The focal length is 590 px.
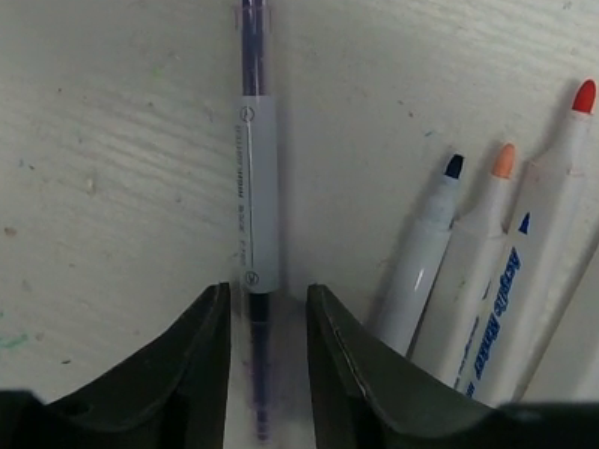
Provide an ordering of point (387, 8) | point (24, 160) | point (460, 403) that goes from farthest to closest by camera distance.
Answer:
point (24, 160) → point (387, 8) → point (460, 403)

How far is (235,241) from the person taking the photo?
0.15m

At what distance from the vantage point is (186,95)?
0.14 m

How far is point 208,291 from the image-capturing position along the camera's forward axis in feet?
0.45

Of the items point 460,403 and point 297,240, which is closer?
point 460,403

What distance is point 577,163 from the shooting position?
133 mm

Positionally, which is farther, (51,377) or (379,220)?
(51,377)

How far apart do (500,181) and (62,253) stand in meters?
0.12

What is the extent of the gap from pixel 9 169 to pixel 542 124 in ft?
0.44

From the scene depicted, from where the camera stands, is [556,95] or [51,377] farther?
[51,377]

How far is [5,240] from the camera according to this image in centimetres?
16.0

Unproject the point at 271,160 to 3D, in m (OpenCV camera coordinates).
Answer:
(-0.007, -0.016, 0.143)

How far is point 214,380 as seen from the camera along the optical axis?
11.2 cm

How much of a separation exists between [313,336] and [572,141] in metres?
0.07

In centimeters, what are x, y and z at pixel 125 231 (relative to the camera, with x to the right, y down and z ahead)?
(-4.6, 0.2, 15.5)

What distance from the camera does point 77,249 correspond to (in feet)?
0.52

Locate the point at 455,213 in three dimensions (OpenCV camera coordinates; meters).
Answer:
(0.038, -0.003, 0.145)

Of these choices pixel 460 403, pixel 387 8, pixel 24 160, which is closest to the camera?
pixel 460 403

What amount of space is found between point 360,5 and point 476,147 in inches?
1.68

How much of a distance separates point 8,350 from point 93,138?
0.233ft

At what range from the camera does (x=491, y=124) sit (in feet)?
0.45

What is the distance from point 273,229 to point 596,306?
7.8cm

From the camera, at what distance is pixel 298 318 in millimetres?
156
